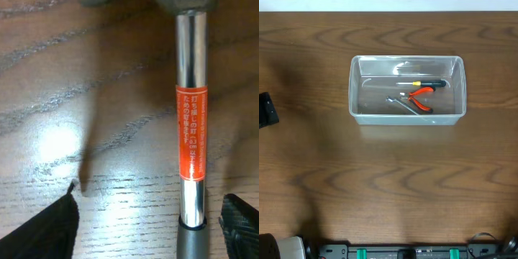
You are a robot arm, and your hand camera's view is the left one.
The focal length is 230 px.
(1) The chrome shaft at 191,58 is how far from the camera, in centimetres? Just the number.
Solution: 6.7
(2) When you look at this photo, can you tell me which of the two, the point at 122,173 or the point at 2,14, is positioned farther away from the camera that took it?
Solution: point at 122,173
(3) From the camera's viewpoint, is the point at 27,36 closer in than the point at 11,173? True or false?
Solution: True.
(4) How far does the point at 9,49 lie from the point of view of this shot, in centimetres? Just the number.
Solution: 8.2
